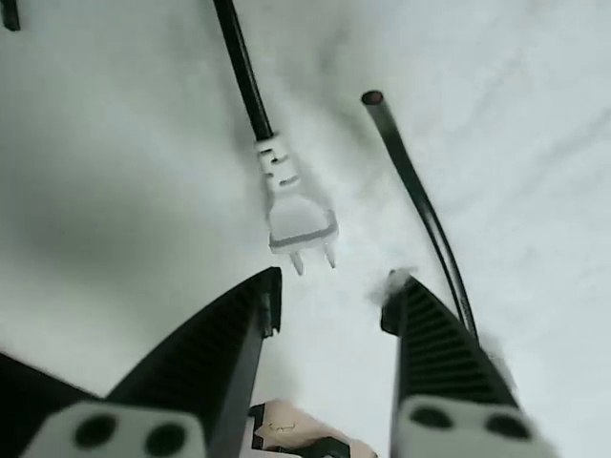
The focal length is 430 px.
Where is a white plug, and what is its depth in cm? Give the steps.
Pixel: (302, 223)
Edges: (268, 207), (323, 200)
Apparent span = √((323 − 268)² + (207 − 200)²) = 55 px
True span ≈ 1.9 cm
Distance = focal length × true span ÷ apparent span = 430 × 1.9 ÷ 55 = 14.9 cm
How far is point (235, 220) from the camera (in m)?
0.15
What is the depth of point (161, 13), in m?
0.12
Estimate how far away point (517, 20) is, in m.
0.12
